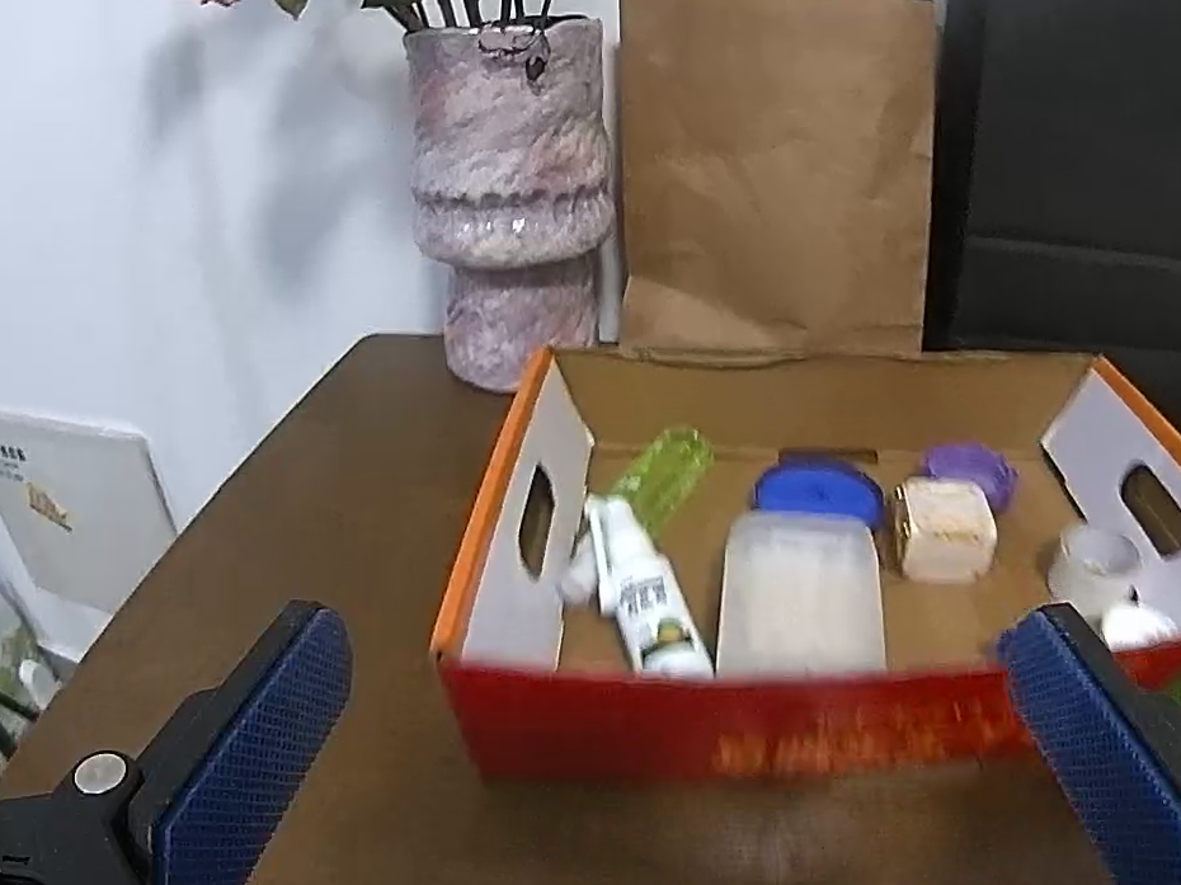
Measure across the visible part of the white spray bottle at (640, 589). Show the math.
Actual span ≈ 3.3 cm
Endpoints: (599, 608), (675, 575)
Span in pixels = √((675 − 599)² + (608 − 575)²) = 83 px
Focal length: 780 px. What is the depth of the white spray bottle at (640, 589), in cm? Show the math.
Distance from the camera = focal length × actual span ÷ span in pixels = 780 × 3.3 ÷ 83 = 31.0 cm
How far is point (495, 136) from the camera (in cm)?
41.8
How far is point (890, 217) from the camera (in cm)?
47.3
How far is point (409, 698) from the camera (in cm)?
28.4
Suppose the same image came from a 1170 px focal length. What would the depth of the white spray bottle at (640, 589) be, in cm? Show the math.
Distance from the camera = focal length × actual span ÷ span in pixels = 1170 × 3.3 ÷ 83 = 46.5 cm
